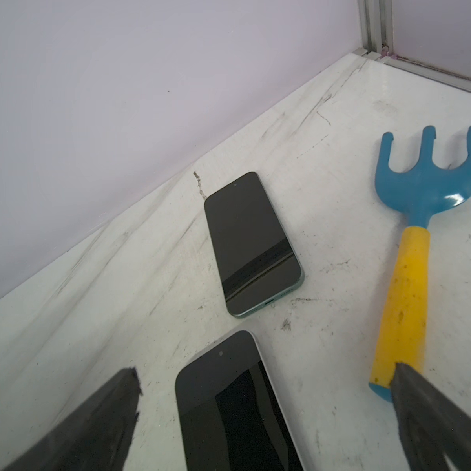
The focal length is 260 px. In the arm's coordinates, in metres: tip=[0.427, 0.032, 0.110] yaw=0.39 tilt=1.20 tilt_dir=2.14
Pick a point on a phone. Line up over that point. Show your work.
Phone: pixel (235, 430)
Going straight down, the gripper lands at: (327, 417)
Gap right in the image ≈ -0.058 m
Gap up in the image ≈ -0.005 m
Image right, in the arm's axes = (cos(yaw), sin(yaw)) = (cos(0.39), sin(0.39)) = (0.925, 0.380)
Image up, in the arm's axes = (-sin(yaw), cos(yaw)) = (-0.380, 0.925)
Move = gap right × image right + gap up × image up = -0.058 × (0.925, 0.380) + (-0.005) × (-0.380, 0.925) = (-0.052, -0.027) m
Target = tip + move = (0.427, 0.032) + (-0.052, -0.027) = (0.375, 0.005) m
Length of the move = √((-0.052)² + (-0.027)²) = 0.059 m
Already lined up (within 0.02 m)? 0.059 ≥ 0.02, so no
